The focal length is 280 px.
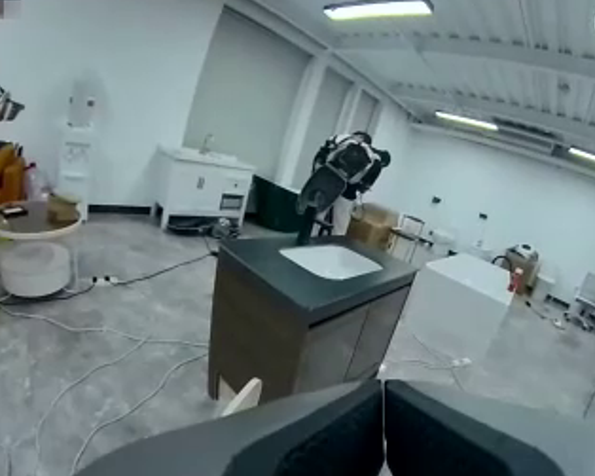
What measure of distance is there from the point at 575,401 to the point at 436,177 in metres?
4.790

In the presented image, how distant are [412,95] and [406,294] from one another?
174.76 inches

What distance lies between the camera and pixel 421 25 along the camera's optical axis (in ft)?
8.230

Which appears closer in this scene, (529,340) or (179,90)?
(529,340)

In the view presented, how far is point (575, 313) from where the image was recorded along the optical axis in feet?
10.112

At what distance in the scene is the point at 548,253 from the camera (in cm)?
382.7

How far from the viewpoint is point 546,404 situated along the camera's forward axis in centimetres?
132.4

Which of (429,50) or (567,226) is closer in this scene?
(429,50)

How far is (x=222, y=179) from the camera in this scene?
324.8 centimetres

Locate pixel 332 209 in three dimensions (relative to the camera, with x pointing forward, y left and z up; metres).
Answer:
(2.704, -0.323, 0.270)

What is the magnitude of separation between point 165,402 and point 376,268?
1091mm

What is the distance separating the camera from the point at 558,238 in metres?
3.698

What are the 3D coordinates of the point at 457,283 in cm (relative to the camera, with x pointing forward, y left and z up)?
(188.9, -117.7, -34.9)

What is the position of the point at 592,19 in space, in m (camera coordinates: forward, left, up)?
(1.092, -2.052, 1.737)

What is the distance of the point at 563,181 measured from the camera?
11.756 feet

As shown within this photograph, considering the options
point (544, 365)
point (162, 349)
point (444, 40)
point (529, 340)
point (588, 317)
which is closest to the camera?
point (162, 349)

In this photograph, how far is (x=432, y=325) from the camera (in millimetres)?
2032

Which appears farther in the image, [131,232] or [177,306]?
[131,232]

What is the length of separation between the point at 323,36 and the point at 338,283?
395.1 cm

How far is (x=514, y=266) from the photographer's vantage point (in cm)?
380.9

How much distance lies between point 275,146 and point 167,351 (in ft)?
11.025

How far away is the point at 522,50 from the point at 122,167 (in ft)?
13.733

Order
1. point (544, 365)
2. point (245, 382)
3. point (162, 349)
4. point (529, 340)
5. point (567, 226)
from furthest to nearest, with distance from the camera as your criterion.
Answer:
point (567, 226), point (529, 340), point (544, 365), point (162, 349), point (245, 382)
